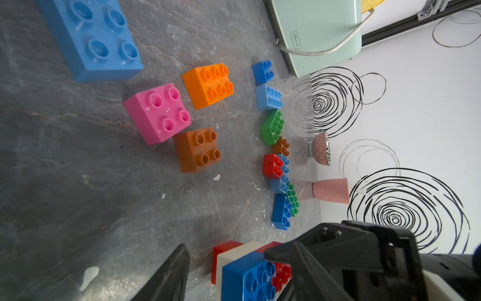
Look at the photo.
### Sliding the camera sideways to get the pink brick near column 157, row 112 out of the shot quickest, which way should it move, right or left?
right

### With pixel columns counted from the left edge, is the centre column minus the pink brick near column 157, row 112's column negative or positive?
positive

